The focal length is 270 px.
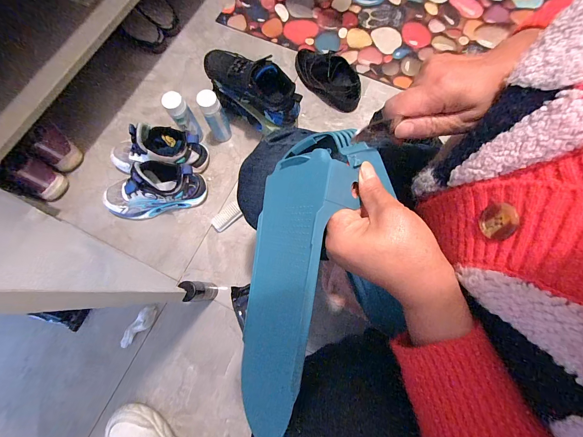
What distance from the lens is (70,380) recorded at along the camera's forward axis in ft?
1.994

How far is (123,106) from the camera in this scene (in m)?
0.780

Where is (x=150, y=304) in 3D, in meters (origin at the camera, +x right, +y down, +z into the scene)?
(-0.320, 0.195, 0.615)

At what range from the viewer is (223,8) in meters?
0.863

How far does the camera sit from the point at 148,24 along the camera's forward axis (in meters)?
0.794

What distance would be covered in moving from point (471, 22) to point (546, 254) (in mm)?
999

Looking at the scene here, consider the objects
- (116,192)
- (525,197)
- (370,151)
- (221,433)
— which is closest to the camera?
(525,197)

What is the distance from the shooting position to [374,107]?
76.2cm

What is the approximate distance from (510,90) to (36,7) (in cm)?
90.0

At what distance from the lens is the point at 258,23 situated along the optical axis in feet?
2.763

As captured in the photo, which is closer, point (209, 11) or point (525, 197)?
point (525, 197)

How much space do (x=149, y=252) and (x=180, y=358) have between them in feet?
0.851

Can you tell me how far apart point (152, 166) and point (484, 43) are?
1009 millimetres

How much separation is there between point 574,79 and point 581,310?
0.128m

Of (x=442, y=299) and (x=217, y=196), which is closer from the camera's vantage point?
(x=442, y=299)

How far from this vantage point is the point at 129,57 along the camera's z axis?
30.85 inches

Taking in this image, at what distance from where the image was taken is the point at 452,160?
8.78 inches

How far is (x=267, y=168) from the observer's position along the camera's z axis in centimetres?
31.9

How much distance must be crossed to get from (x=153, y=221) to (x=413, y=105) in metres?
0.660

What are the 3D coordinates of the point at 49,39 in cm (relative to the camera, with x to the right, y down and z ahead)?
(-54.9, -40.7, 61.5)

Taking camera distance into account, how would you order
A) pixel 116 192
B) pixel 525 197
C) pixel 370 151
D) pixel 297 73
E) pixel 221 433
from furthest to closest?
1. pixel 297 73
2. pixel 116 192
3. pixel 221 433
4. pixel 370 151
5. pixel 525 197

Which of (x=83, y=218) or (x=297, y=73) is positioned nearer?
(x=83, y=218)

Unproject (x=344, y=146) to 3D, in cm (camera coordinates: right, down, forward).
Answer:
(4.6, -6.3, 23.5)
